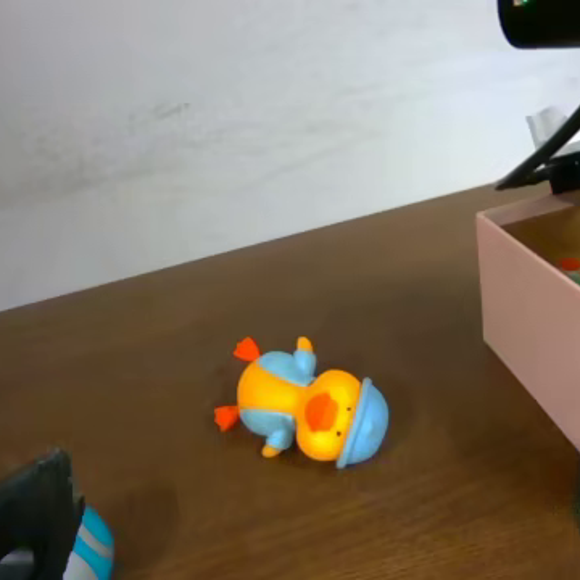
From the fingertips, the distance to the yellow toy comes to 199 millimetres.
